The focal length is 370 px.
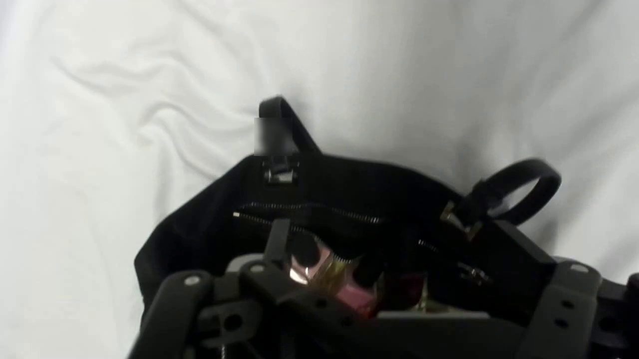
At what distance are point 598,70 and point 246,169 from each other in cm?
27.3

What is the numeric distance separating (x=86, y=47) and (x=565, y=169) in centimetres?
43.6

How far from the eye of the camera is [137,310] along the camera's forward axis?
382mm

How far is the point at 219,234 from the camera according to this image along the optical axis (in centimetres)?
26.2

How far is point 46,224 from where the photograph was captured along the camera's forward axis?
38.7 centimetres

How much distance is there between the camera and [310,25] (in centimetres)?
30.9

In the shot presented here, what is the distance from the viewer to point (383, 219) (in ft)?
0.877

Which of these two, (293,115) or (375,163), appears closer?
(375,163)

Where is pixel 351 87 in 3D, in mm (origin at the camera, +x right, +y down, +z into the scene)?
(26, -81, 312)

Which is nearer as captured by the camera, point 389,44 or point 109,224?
point 389,44

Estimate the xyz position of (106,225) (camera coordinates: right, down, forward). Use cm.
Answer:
(-21.9, 4.5, 37.4)

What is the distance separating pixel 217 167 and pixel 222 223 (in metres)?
0.100

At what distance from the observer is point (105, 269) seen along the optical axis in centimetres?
38.3

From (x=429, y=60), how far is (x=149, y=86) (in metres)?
0.251

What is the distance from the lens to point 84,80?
351 millimetres

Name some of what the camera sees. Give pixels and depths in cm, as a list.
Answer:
- nail polish (355, 296): 27.9 cm

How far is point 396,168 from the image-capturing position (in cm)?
24.4

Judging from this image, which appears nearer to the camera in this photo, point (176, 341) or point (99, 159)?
point (176, 341)
